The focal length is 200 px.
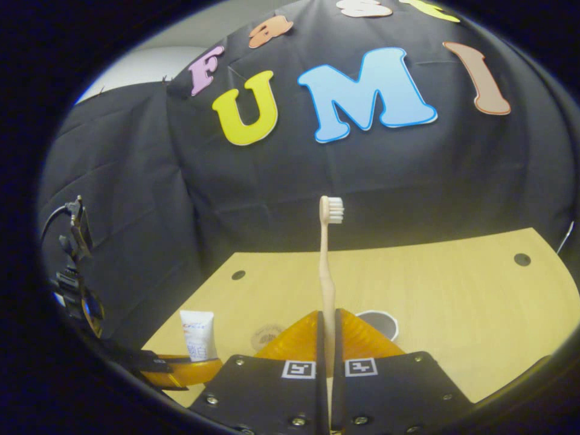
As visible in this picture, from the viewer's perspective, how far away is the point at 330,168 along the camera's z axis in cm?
55.7

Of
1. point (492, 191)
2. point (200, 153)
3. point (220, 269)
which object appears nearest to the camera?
point (492, 191)

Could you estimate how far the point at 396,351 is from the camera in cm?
6.6

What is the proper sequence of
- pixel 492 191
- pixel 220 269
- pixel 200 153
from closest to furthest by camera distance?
pixel 492 191 → pixel 220 269 → pixel 200 153

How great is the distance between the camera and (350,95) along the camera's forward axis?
1.405ft

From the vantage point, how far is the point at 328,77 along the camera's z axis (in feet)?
1.423

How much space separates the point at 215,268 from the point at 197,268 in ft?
0.384

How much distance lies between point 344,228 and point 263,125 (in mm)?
495

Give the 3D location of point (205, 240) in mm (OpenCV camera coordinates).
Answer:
(-426, 121, 896)

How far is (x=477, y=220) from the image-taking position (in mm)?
364

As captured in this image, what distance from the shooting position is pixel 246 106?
24.32 inches

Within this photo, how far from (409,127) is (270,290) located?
0.621m

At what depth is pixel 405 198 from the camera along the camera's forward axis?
469 mm

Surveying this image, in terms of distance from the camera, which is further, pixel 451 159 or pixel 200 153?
pixel 200 153

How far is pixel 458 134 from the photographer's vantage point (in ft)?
1.019

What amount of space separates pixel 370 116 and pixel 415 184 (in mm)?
248

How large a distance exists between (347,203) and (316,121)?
307 mm

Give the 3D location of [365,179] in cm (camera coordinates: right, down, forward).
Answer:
(21.1, -12.6, 51.1)

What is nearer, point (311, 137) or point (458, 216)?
point (458, 216)

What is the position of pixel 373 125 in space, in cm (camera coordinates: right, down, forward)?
(21.1, -28.8, 43.6)

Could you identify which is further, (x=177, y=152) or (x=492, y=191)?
(x=177, y=152)

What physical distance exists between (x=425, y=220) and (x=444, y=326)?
0.353 m

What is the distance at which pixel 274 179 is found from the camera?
0.679m
